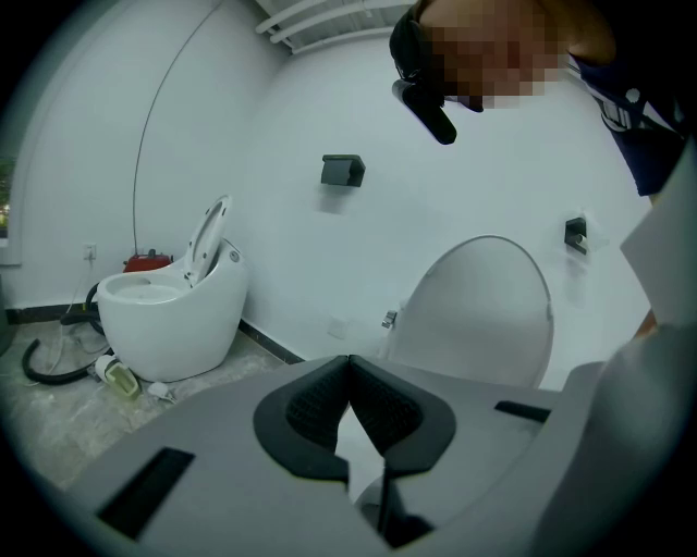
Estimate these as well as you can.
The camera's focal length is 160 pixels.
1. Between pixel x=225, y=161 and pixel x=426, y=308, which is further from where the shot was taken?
Pixel x=225, y=161
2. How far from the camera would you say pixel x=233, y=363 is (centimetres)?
74.0 centimeters
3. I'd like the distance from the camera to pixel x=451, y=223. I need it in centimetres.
59.7 centimeters
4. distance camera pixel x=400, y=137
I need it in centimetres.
64.2 centimeters
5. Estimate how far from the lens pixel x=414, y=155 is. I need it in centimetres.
62.7 centimeters
